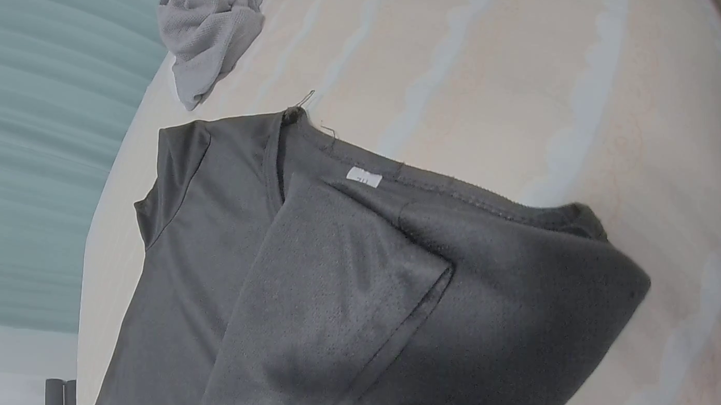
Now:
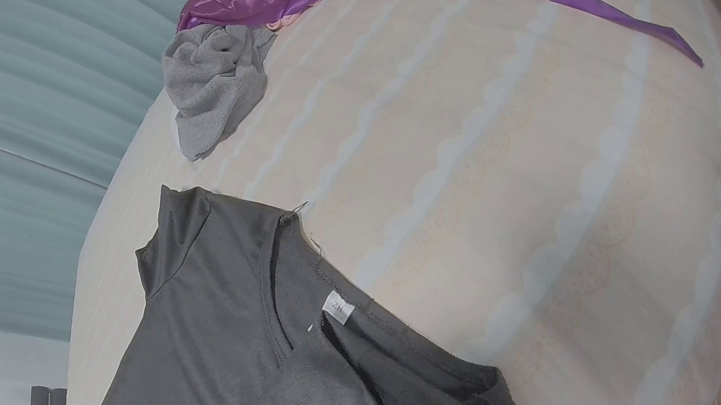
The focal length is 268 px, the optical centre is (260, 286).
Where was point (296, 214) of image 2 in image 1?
[302, 108]
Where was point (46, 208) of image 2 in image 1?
[51, 198]
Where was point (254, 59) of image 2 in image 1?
[250, 3]
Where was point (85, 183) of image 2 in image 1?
[88, 169]
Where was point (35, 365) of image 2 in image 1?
[47, 358]
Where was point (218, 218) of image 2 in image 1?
[219, 143]
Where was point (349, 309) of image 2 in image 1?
[375, 179]
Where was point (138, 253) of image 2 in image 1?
[137, 205]
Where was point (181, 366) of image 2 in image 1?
[181, 307]
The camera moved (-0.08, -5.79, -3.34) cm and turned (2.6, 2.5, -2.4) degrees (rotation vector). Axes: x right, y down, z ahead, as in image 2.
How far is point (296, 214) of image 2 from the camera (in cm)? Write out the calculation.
In image 1: (302, 108)
Lens distortion: too large to triangulate
Estimated depth ≈ 20.5 cm
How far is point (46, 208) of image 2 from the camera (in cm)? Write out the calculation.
In image 1: (51, 198)
Lens distortion: too large to triangulate
Estimated depth ≈ 138.8 cm
